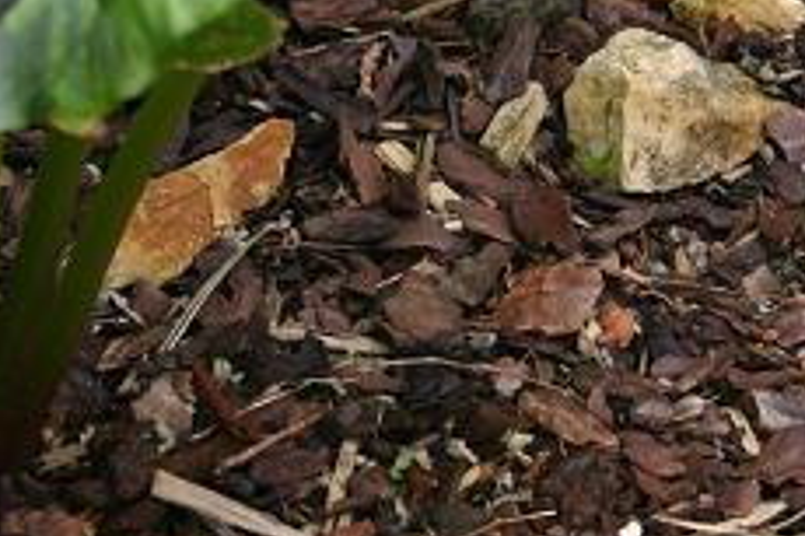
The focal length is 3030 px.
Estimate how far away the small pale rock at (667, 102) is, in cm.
282.4
